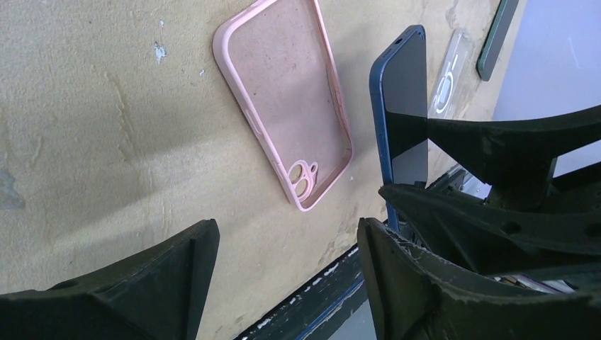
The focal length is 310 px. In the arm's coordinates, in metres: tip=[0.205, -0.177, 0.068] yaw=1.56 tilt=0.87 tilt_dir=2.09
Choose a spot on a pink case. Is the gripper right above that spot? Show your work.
Pink case: at (272, 51)
Where the gripper would land: (218, 182)
Gap right in the image ≈ 0.044 m
Gap up in the image ≈ 0.074 m
Image right, in the arm's axes = (cos(yaw), sin(yaw)) = (cos(1.56), sin(1.56)) = (0.011, 1.000)
Image up, in the arm's axes = (-sin(yaw), cos(yaw)) = (-1.000, 0.011)
Move = gap right · image right + gap up · image up = 0.044 · (0.011, 1.000) + 0.074 · (-1.000, 0.011) = (-0.074, 0.045) m
New position = tip + move = (0.205, -0.177) + (-0.074, 0.045) = (0.131, -0.132) m
Distance to move = √((-0.074)² + 0.045²) = 0.087 m
Lined up (within 0.02 m)? 0.087 ≥ 0.02, so no
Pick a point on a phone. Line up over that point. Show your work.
Phone: at (397, 74)
Where the gripper would land: (218, 182)
Gap right in the image ≈ 0.086 m
Gap up in the image ≈ 0.063 m
Image right, in the arm's axes = (cos(yaw), sin(yaw)) = (cos(1.56), sin(1.56)) = (0.011, 1.000)
Image up, in the arm's axes = (-sin(yaw), cos(yaw)) = (-1.000, 0.011)
Move = gap right · image right + gap up · image up = 0.086 · (0.011, 1.000) + 0.063 · (-1.000, 0.011) = (-0.062, 0.087) m
New position = tip + move = (0.205, -0.177) + (-0.062, 0.087) = (0.143, -0.090) m
Distance to move = √((-0.062)² + 0.087²) = 0.107 m
Lined up already (within 0.02 m)? 0.107 ≥ 0.02, so no
